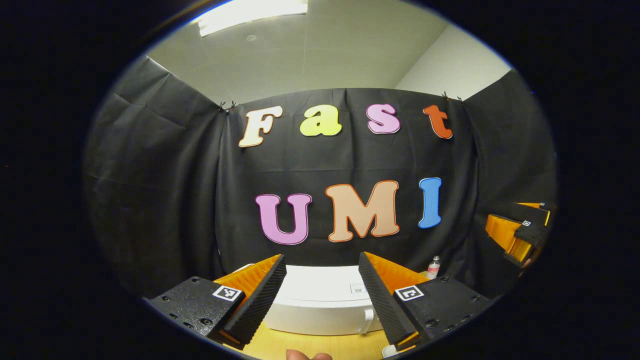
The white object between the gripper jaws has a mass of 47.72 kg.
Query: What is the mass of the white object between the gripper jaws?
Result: The white object between the gripper jaws has a mass of 47.72 kg.
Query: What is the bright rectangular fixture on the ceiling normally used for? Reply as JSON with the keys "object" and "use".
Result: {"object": "ceiling light", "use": "lighting the room"}
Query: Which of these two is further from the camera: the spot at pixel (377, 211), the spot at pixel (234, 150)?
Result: The spot at pixel (234, 150) is deeper.
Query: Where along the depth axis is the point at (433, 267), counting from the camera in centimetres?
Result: 49.3 centimeters.
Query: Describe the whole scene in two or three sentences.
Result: A fisheye camera looks past two black and orange gripper jaws towards a white object on a light wooden-looking surface. Behind it, colourful cut-out letters are fixed in two rows on a black cloth backdrop. A lit ceiling fixture shines at the top, and another orange and black device is visible at the right.
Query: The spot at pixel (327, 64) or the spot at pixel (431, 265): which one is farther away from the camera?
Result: The spot at pixel (327, 64) is more distant.
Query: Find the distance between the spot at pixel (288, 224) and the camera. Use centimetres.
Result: 72.4 centimeters or so.
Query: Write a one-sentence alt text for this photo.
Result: Fisheye view of colourful letters on a black cloth backdrop, with two gripper jaws in the foreground.
